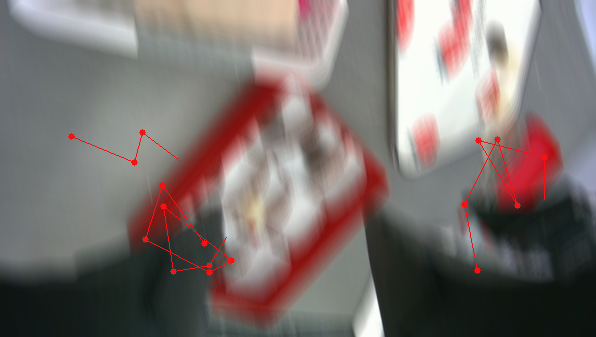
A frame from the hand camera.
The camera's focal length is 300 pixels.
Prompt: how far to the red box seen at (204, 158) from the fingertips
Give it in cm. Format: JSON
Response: {"answer_cm": 17.9}

